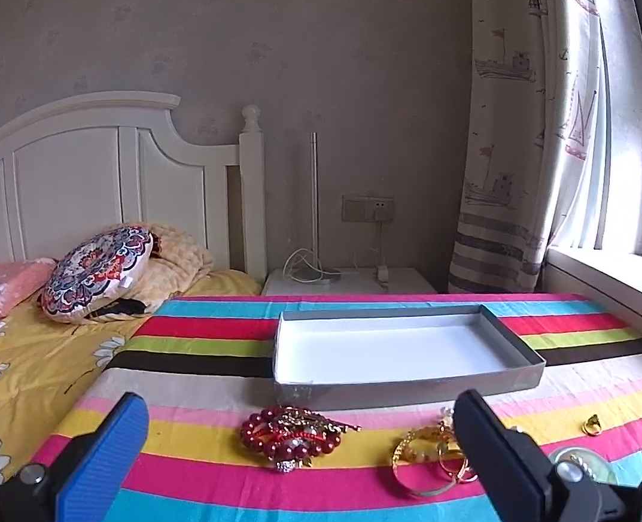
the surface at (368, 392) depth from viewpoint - 0.329 metres
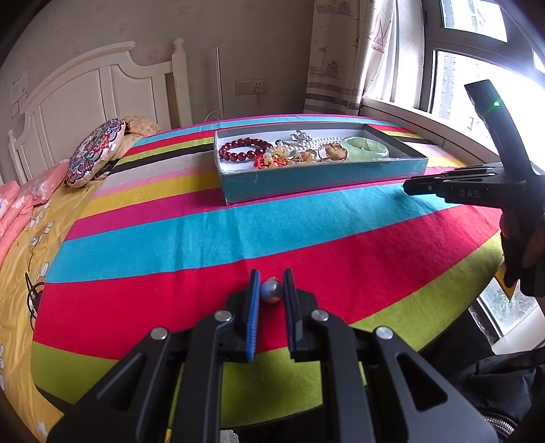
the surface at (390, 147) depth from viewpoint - 0.309 metres
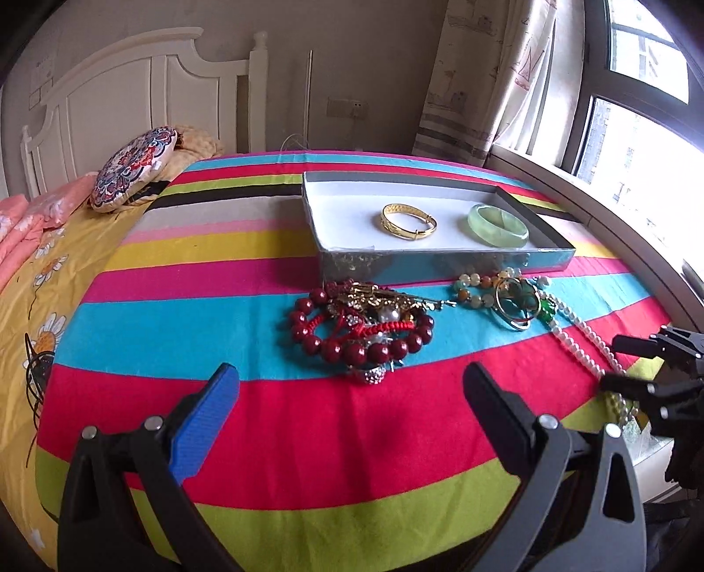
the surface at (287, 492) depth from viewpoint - 0.092 metres
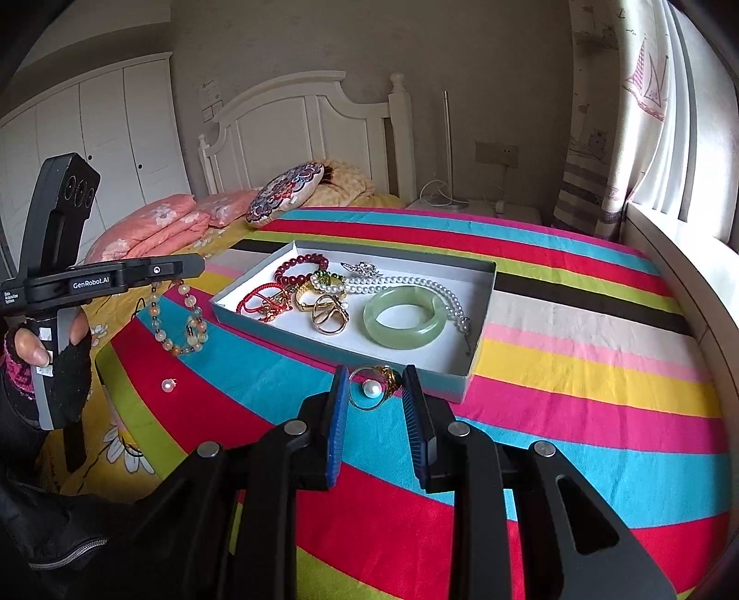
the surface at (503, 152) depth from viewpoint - 0.917 metres
